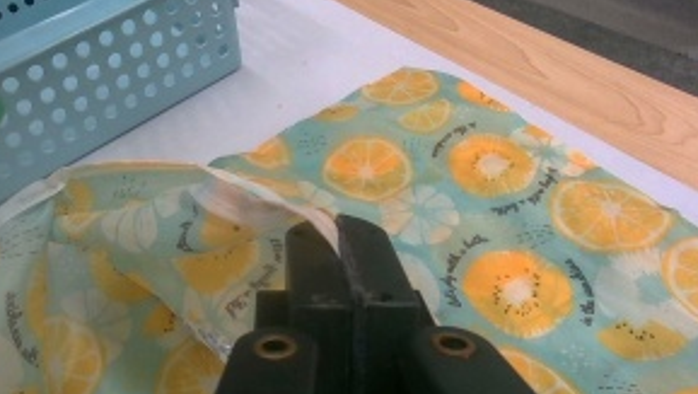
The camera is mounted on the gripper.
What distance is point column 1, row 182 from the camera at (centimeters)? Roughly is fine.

It's about 29 cm away.

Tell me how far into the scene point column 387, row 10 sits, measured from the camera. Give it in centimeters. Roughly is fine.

It's about 47 cm away.

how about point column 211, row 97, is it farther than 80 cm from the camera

nope

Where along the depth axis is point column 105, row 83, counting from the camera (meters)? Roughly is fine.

0.31 m.

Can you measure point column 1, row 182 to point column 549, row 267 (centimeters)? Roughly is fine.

approx 31 cm

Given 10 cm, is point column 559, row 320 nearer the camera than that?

nope

